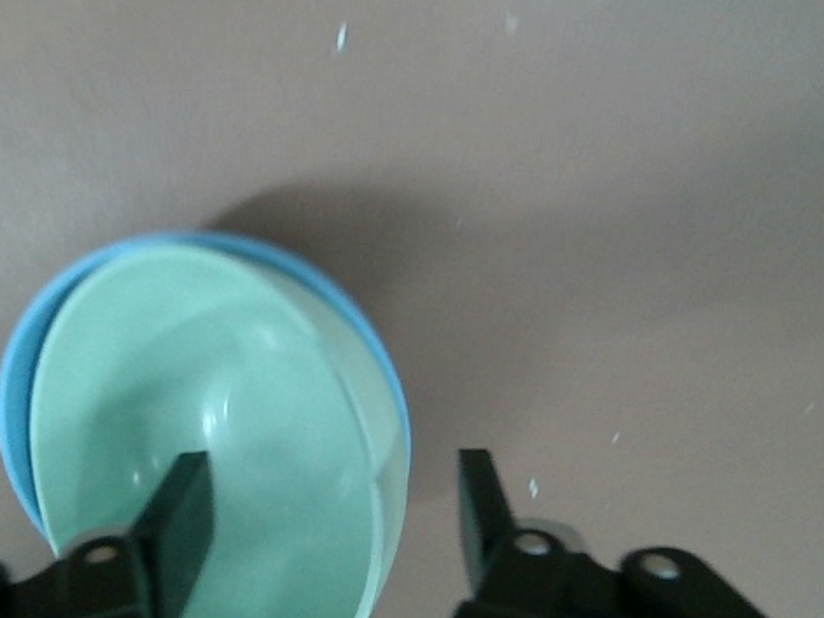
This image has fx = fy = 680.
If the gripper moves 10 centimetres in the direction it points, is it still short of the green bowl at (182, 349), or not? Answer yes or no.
no
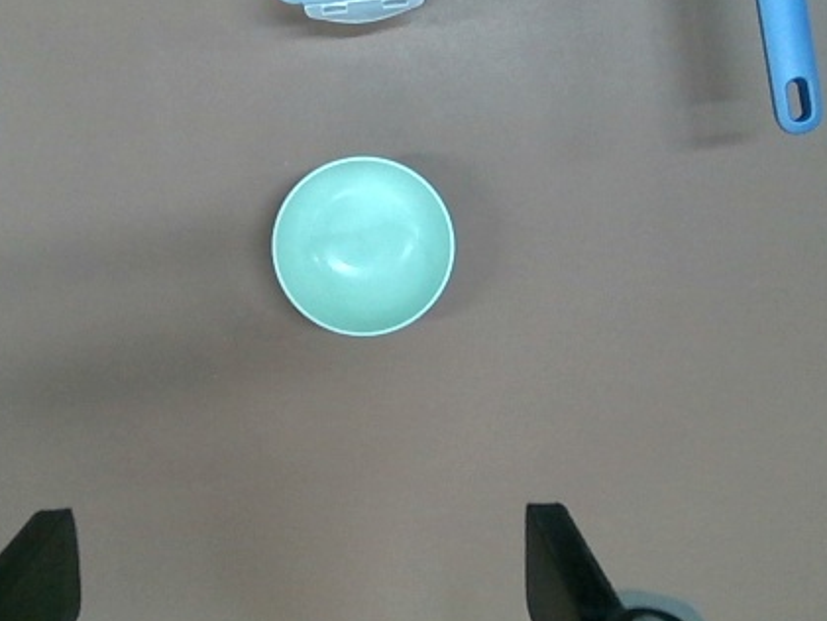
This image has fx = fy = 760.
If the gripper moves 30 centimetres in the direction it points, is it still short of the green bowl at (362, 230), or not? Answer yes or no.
yes
